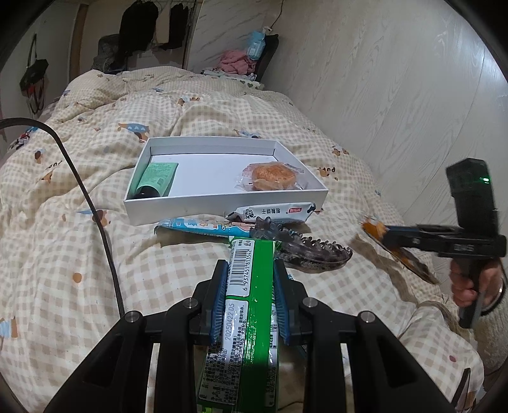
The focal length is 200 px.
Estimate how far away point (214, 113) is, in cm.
39.6
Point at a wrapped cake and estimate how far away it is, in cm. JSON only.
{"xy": [270, 176], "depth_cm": 25.7}
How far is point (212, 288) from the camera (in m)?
0.090
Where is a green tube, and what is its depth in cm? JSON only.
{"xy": [157, 179], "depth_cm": 23.3}
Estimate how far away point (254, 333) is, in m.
0.083
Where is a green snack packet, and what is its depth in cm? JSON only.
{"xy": [254, 286], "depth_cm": 10.3}
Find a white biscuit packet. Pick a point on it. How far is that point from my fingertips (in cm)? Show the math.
Where the fingertips would meet: pixel (248, 267), depth ~ 13.1 cm
White biscuit packet: pixel (276, 213), depth ~ 19.8 cm
Forward = object depth - fingertip depth = 19.8 - 13.1 = 6.7 cm
Right of the fingertips ~ 2.8 cm
Down from the fingertips ~ -3.8 cm
Total distance = sqrt(forward**2 + right**2 + down**2) = sqrt(6.7**2 + 2.8**2 + (-3.8)**2) = 8.2 cm
